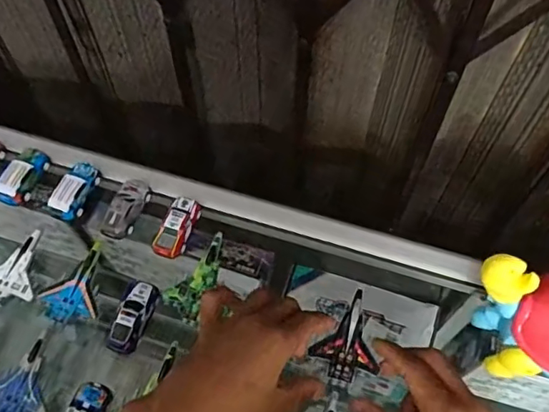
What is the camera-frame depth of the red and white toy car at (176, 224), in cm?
50.3
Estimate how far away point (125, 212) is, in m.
0.502
